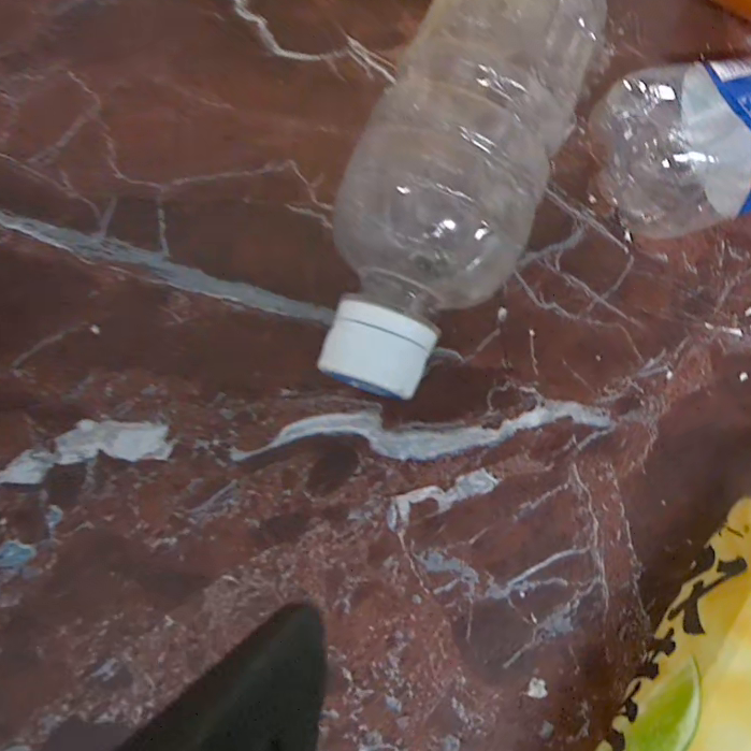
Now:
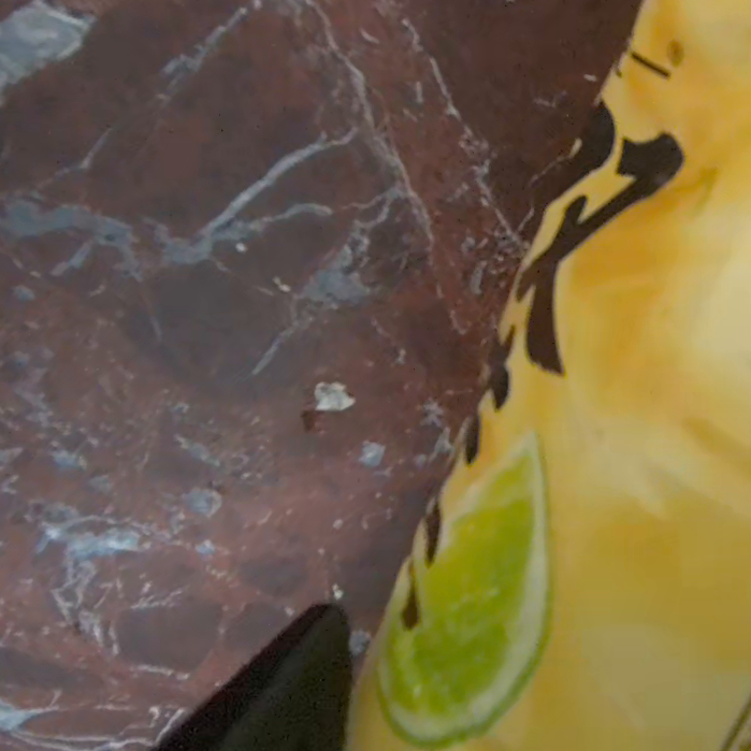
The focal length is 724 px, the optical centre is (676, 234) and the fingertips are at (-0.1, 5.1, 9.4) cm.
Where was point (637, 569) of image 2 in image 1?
[734, 698]
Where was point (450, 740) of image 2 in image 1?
out of view
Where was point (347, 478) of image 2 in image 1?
[528, 744]
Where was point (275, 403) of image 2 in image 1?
[508, 686]
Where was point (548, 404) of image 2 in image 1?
[697, 645]
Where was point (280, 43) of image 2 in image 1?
[569, 503]
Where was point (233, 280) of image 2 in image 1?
[513, 611]
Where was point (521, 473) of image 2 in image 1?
[684, 673]
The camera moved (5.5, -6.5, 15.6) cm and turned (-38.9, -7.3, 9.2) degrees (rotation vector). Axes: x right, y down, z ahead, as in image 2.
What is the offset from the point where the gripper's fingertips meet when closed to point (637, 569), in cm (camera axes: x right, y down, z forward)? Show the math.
In image 1: (734, 698)
Lens distortion: small, but non-square pixels can throw off triangulation
Depth ≈ 6.8 cm
Right of the camera ≈ -0.4 cm
Down from the camera ≈ 2.9 cm
Offset = (right, down, depth) − fingertips = (-0.4, 2.9, 6.8) − (-0.1, 5.1, 9.4) = (-0.3, -2.2, -2.6) cm
Would closing now pinch that exact spot? no
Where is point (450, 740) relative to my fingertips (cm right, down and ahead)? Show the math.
In image 1: out of view, so can't triangulate
Depth ≈ 7.7 cm
Right of the camera ≈ -2.4 cm
Down from the camera ≈ 5.0 cm
Offset = (right, down, depth) − fingertips = (-2.4, 5.0, 7.7) − (-0.1, 5.1, 9.4) = (-2.3, -0.1, -1.7) cm
Would closing now pinch that exact spot? maybe
